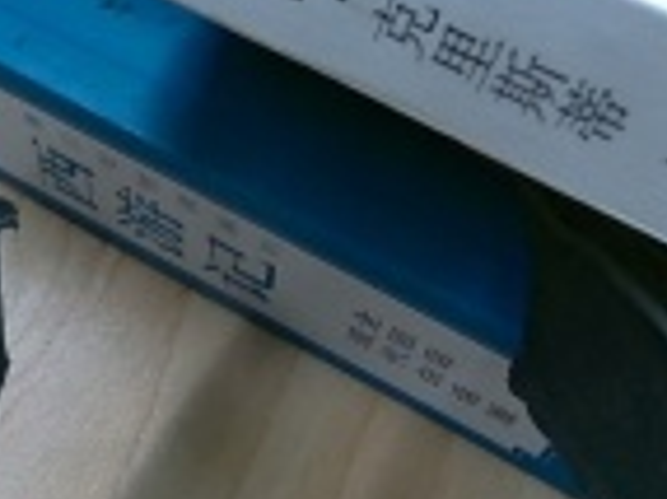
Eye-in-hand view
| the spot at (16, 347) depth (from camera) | 132 mm |
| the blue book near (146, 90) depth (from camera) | 120 mm |
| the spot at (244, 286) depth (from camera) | 131 mm |
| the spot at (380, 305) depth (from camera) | 118 mm |
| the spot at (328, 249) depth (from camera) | 115 mm |
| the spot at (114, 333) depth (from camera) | 135 mm |
